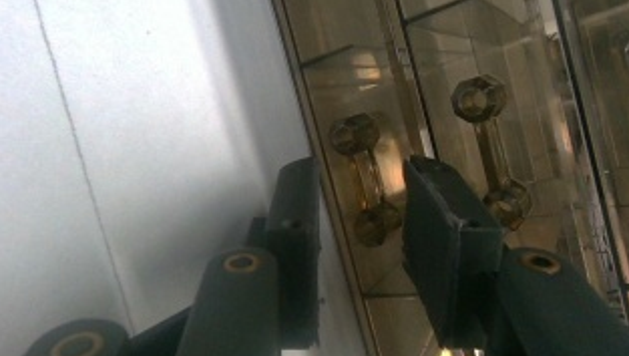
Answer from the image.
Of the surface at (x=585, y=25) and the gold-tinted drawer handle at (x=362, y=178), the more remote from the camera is the gold-tinted drawer handle at (x=362, y=178).
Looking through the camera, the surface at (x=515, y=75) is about 9.5 cm away.
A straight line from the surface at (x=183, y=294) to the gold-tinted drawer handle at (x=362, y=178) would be 5.6 cm long.
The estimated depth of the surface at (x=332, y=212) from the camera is 12.8 cm.
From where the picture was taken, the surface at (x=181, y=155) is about 9.3 cm away.
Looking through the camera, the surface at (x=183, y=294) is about 8.9 cm away.
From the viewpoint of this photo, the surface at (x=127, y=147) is 8.4 cm away.
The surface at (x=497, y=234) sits 6.6 cm from the camera.
